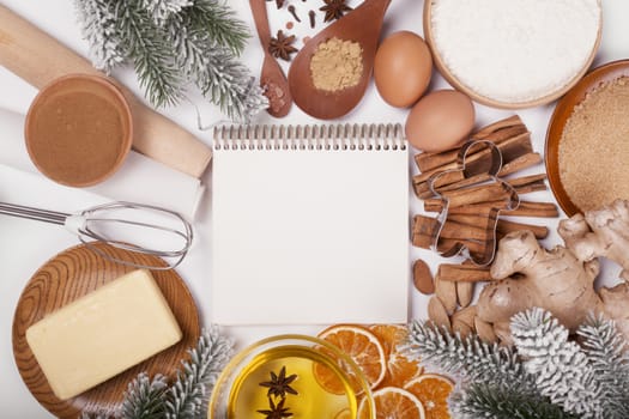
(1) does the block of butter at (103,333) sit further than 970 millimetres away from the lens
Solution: No
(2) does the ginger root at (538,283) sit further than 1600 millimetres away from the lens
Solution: No
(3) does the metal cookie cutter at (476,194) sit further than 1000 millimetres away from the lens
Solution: No
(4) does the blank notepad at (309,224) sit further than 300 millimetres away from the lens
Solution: Yes
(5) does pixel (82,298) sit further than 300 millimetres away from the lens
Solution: Yes
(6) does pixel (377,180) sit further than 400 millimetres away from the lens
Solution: Yes
